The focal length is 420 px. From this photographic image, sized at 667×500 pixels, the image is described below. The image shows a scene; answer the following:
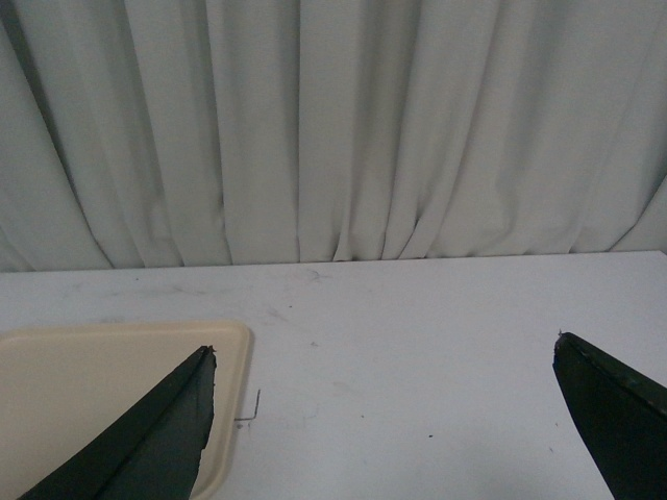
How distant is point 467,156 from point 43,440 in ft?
1.828

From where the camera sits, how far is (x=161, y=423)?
73 millimetres

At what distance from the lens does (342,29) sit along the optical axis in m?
0.426

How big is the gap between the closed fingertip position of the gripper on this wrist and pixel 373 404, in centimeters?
33.9

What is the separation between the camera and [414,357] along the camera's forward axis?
1.543 feet

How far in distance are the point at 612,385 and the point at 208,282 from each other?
1.875ft

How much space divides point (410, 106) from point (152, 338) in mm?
409

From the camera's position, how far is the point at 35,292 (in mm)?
584

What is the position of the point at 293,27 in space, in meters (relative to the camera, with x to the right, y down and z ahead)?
(-0.044, -0.245, 0.443)

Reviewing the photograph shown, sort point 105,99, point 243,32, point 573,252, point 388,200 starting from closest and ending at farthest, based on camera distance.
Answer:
point 243,32
point 105,99
point 388,200
point 573,252

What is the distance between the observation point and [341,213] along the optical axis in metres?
0.576

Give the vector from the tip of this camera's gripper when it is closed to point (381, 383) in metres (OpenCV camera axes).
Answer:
(0.043, 0.113, 0.336)

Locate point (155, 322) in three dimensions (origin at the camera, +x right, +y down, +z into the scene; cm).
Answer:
(-21.8, 8.2, 50.5)

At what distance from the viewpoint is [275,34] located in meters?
0.441

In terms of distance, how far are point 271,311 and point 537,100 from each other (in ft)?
1.394

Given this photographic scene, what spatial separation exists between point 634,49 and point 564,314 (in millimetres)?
320

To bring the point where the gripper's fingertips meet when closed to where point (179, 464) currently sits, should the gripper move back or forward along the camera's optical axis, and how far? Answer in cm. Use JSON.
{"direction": "back", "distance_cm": 2.0}

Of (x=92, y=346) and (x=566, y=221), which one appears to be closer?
(x=92, y=346)

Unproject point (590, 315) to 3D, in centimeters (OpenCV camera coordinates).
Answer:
(33.2, 7.8, 53.3)

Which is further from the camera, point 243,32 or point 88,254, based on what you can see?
point 88,254

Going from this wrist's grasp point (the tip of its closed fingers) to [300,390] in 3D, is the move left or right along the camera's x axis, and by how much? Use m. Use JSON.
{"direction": "left", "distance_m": 0.042}

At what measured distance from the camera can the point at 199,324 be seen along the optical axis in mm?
502

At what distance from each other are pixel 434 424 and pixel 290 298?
254 mm

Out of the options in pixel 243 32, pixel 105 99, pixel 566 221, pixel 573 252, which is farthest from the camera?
pixel 573 252

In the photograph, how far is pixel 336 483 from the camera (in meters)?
0.343

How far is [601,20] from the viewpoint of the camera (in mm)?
445

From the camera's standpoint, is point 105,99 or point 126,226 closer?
point 105,99
